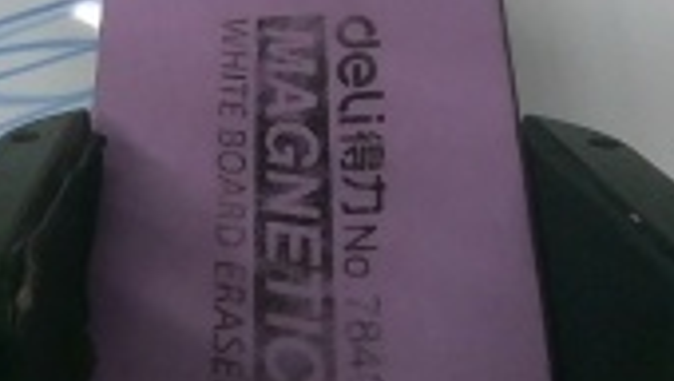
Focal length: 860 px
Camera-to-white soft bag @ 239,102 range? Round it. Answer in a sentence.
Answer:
The camera can't see the white soft bag from here.
